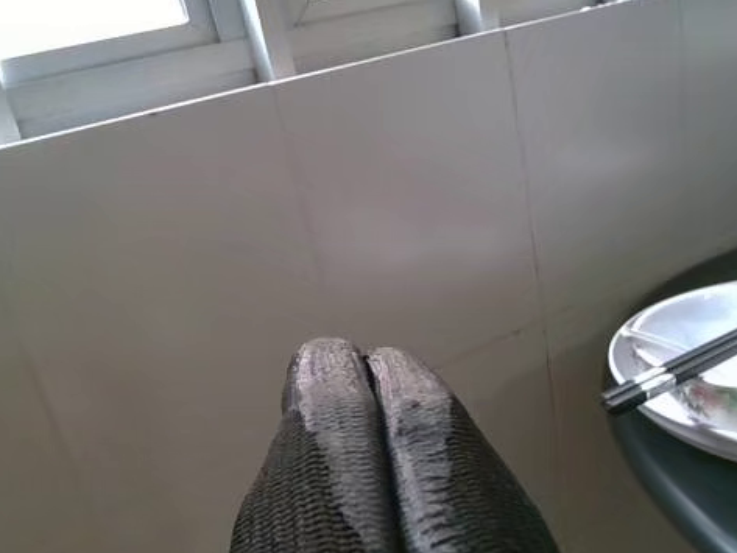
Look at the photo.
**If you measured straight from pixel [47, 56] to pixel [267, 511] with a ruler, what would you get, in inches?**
Roughly 16.5 in in a straight line.

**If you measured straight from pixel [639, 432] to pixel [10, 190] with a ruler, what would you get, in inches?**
Roughly 15.2 in in a straight line.

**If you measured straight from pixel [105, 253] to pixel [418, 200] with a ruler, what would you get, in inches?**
Roughly 8.5 in in a straight line.

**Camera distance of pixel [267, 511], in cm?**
6.2 cm, roughly.

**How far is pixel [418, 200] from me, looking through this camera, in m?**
Depth: 0.453 m.

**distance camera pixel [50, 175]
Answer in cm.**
It's about 33.2 cm away.

